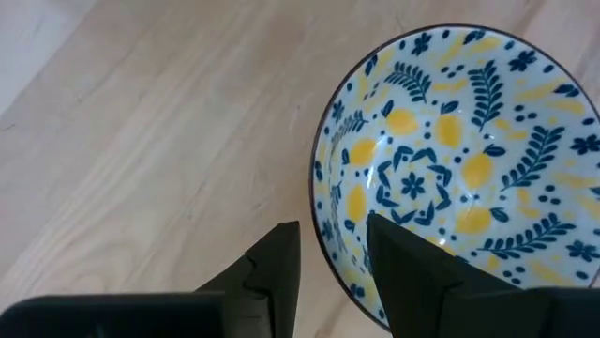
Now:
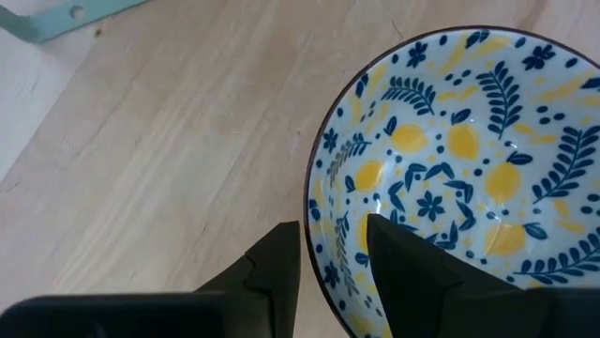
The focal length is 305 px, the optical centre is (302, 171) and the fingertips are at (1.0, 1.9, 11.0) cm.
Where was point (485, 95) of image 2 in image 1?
[473, 90]
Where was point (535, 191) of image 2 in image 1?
[504, 180]
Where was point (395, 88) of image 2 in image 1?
[397, 73]
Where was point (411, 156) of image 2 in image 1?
[401, 138]
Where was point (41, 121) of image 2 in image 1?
[43, 65]
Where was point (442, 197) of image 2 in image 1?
[424, 179]
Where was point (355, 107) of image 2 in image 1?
[362, 85]
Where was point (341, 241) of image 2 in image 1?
[334, 206]
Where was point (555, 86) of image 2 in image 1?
[532, 88]
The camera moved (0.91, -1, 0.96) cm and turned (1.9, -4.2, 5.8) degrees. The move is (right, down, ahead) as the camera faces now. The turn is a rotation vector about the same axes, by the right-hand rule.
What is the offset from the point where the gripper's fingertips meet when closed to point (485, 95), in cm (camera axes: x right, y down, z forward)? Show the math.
In image 1: (473, 90)
Lens distortion: small
With the camera's turn undone = (473, 90) rotated by (-1.9, 4.2, -5.8) degrees = (493, 79)
Parallax in y = 79 - 95 = -16 px
Pixels from centre = 79 - 171 = -92 px
Depth = (focal length × move down - pixels from centre × move ahead) / parallax = (305 × (-1) - (-92) × 0.96) / (-16) = (-305 - (-88.32)) / (-16) = -216.68 / (-16) = 13.5 cm
Right of the camera = (x - centre x) × depth / focal length = (485 - 302) × 13.5 / 305 = 8.1 cm
Down from the camera = (y - centre y) × depth / focal length = (95 - 171) × 13.5 / 305 = -3.4 cm
From the fingertips = (right, down, depth) - fingertips = (8.1, -3.4, 13.5) - (1.0, 1.9, 11.0) = (7.1, -5.3, 2.5) cm
Between the fingers? no
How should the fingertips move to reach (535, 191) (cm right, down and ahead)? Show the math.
In image 1: (504, 180)
Lens distortion: small
With the camera's turn undone = (504, 180) rotated by (-1.9, 4.2, -5.8) degrees = (538, 168)
Parallax in y = 168 - 191 = -23 px
Pixels from centre = 168 - 171 = -3 px
Depth = (focal length × move down - pixels from centre × move ahead) / parallax = (305 × (-1) - (-3) × 0.96) / (-23) = (-305 - (-2.88)) / (-23) = -302.12 / (-23) = 13.1 cm
Right of the camera ≈ 10.2 cm
Down from the camera ≈ 0.8 cm
From the fingertips = (right, down, depth) - fingertips = (10.2, 0.8, 13.1) - (1.0, 1.9, 11.0) = (9.2, -1.1, 2.1) cm
Between the fingers? no
